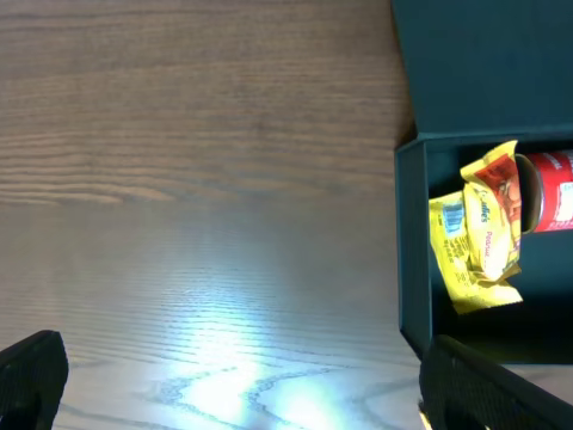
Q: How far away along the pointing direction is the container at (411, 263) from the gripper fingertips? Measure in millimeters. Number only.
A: 222
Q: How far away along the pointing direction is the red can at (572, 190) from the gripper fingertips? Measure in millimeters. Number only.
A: 202
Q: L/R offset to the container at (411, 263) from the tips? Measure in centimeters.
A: right by 15.4
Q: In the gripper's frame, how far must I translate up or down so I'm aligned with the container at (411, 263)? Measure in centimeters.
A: down by 11.9
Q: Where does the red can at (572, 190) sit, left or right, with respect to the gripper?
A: right
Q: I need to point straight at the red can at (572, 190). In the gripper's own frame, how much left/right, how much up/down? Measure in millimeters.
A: right by 255 and down by 40
